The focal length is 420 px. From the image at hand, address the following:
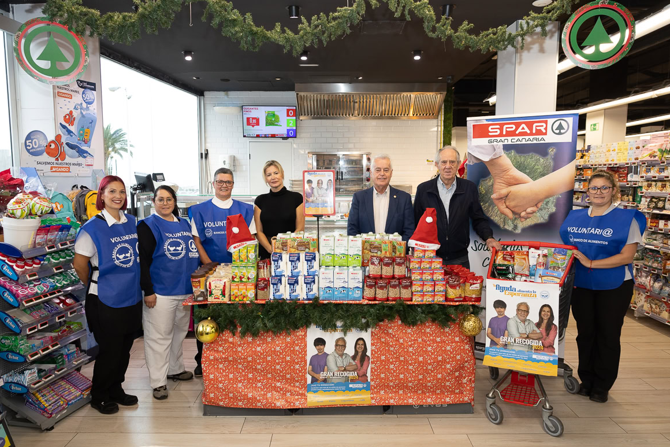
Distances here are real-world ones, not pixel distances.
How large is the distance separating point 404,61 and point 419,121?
255cm

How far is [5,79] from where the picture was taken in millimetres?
4312

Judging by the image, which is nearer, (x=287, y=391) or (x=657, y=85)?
(x=287, y=391)

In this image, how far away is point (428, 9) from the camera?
375cm

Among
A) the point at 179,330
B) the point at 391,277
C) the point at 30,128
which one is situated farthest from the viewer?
the point at 30,128

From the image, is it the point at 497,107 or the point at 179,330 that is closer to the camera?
the point at 179,330

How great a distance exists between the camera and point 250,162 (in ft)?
30.1

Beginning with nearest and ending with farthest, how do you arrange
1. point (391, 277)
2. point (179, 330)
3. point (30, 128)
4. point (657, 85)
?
1. point (391, 277)
2. point (179, 330)
3. point (30, 128)
4. point (657, 85)

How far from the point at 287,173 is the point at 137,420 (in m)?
6.69

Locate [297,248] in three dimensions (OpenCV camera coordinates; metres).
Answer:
(-0.26, 0.17, 2.87)

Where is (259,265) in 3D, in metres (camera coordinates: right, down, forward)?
(-0.53, 0.29, 2.91)

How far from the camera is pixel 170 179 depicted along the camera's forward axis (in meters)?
8.00

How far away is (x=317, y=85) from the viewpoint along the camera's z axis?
8095mm

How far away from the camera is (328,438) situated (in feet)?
9.04

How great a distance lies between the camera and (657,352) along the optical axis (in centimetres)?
435

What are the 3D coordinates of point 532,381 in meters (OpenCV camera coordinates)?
(1.46, 1.17, 3.07)

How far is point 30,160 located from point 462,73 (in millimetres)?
6528

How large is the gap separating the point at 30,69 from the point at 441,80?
6472mm

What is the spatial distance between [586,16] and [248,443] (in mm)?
4408

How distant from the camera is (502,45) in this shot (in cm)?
427

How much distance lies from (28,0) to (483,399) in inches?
222

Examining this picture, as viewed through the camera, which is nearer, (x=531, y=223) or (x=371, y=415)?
(x=371, y=415)

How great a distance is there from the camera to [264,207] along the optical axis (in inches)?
147
